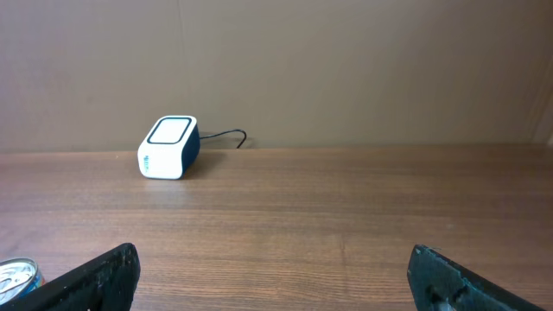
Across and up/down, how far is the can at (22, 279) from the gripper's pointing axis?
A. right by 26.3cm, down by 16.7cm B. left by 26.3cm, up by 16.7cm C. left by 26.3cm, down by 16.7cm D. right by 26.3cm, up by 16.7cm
C. left by 26.3cm, down by 16.7cm
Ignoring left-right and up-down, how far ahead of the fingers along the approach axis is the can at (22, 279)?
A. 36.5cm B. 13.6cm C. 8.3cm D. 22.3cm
B. 13.6cm
